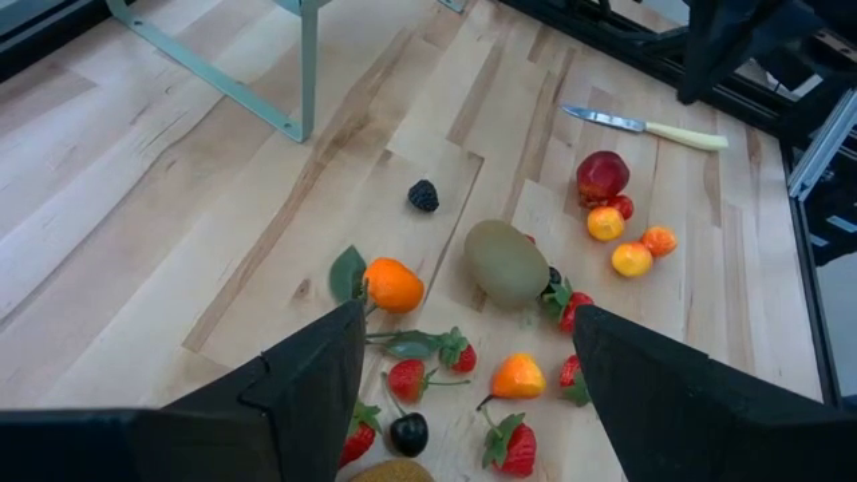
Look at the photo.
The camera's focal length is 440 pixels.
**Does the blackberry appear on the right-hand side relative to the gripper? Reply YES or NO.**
NO

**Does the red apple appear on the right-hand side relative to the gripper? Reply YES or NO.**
YES

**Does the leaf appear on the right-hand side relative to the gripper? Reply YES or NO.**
NO

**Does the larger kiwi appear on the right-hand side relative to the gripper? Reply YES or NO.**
YES

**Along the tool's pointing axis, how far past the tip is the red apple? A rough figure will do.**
Approx. 0.30 m.

